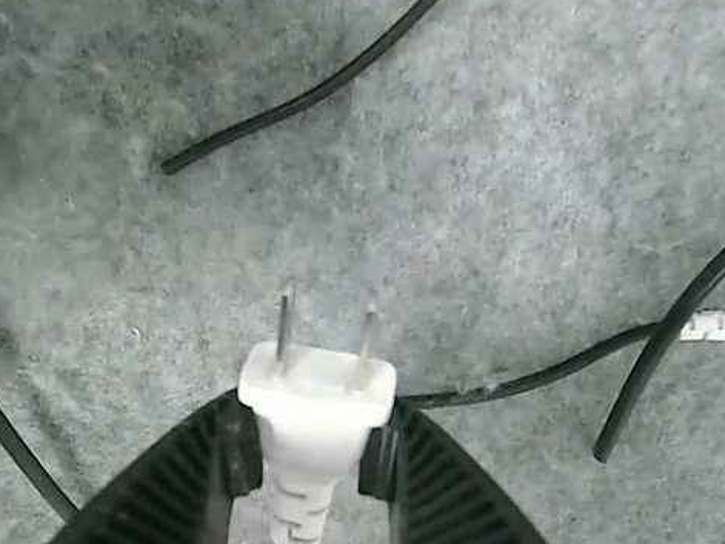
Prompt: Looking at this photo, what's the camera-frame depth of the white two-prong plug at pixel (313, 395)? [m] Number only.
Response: 0.108

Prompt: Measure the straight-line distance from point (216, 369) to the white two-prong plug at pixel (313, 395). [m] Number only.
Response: 0.098

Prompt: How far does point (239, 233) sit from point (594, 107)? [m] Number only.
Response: 0.100

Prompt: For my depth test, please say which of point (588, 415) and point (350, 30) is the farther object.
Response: point (588, 415)

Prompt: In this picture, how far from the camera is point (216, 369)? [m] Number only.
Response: 0.199

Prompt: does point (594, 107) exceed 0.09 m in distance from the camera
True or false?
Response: True.

